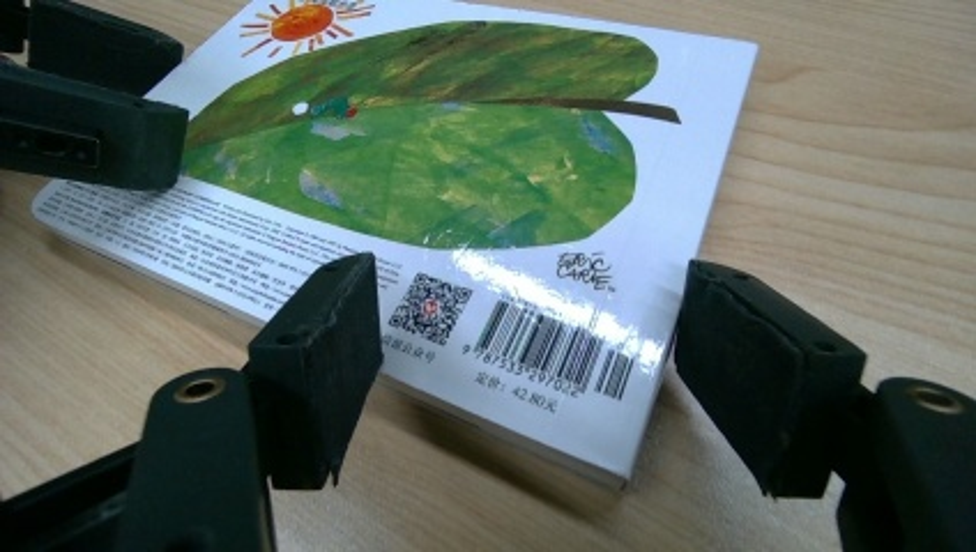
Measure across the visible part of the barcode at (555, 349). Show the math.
True size ≈ 2.7 cm
Opposite edges: (485, 324), (626, 375)
Size in the image = √((626 - 485)² + (375 - 324)²) = 150 px
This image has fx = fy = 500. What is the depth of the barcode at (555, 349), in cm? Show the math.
Depth = focal length × true size / size in the image = 500 × 2.7 / 150 = 9.0 cm
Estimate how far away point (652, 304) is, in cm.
9.3
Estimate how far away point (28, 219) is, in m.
0.158
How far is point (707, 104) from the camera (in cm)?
12.6
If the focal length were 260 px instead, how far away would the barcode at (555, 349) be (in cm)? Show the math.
Depth = focal length × true size / size in the image = 260 × 2.7 / 150 = 4.7 cm
